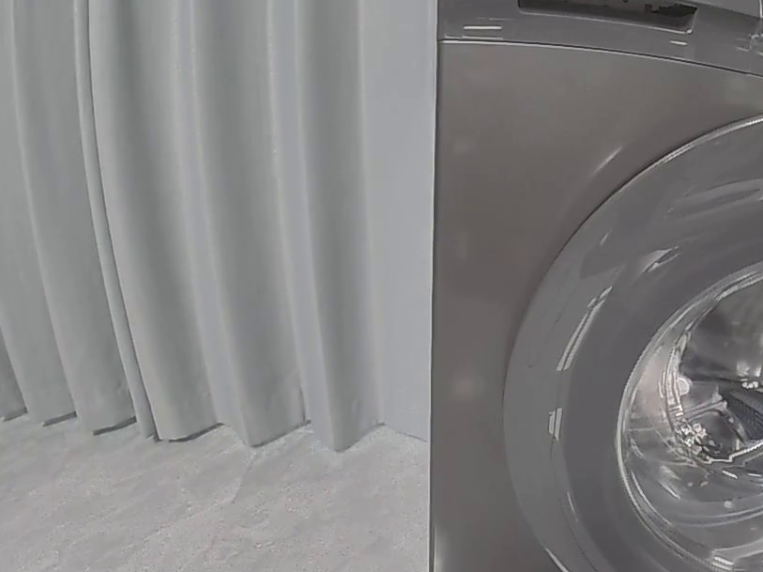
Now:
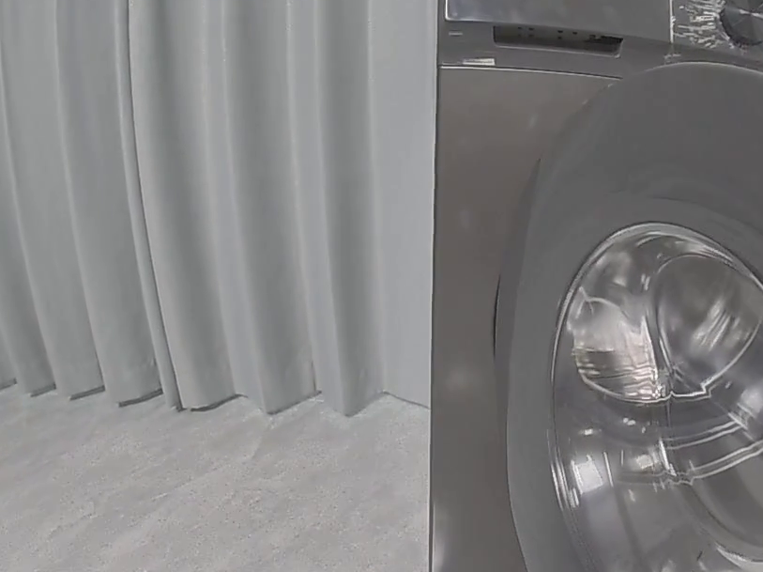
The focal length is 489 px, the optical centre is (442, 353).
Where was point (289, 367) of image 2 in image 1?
[274, 396]
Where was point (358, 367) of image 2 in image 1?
[351, 398]
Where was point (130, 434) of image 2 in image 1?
[102, 469]
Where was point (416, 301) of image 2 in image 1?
[415, 327]
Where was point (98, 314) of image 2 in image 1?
[64, 337]
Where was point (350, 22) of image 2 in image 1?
[338, 5]
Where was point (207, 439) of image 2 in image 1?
[184, 476]
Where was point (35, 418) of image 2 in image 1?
[5, 446]
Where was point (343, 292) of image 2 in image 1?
[331, 316]
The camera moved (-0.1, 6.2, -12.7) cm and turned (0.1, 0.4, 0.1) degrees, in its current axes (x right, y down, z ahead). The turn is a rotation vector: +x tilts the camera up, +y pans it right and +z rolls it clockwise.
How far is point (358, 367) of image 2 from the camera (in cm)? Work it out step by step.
Same point in image 1: (351, 398)
Lens distortion: small
Without the rotation = (351, 398) rotated by (-0.1, -0.4, -0.1) degrees = (348, 399)
Parallax in y = 399 - 367 = 32 px
Pixels from centre = 399 - 353 = 46 px
Depth = (focal length · move down - pixels from centre · move ahead) / parallax = (489 · 6.2 - 46 · (-12.7)) / 32 = (3031.8 - (-584.2)) / 32 = 3616 / 32 = 113.0 cm
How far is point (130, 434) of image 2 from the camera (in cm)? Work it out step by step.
Same point in image 1: (102, 469)
Lens distortion: too large to triangulate
Depth by eye ≈ 105.7 cm
